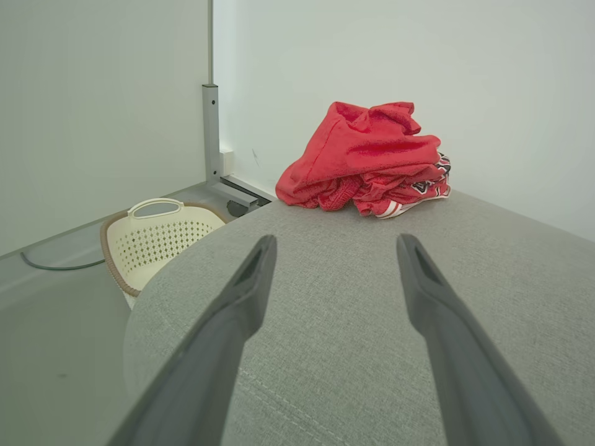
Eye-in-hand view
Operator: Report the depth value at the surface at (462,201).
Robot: About 0.478 metres.
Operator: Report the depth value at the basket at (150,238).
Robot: About 0.828 metres.
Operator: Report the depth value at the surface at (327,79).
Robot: About 0.823 metres.
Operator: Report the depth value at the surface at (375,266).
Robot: About 0.314 metres.
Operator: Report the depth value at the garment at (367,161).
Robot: About 0.353 metres.
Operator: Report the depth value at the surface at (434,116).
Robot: About 0.689 metres.
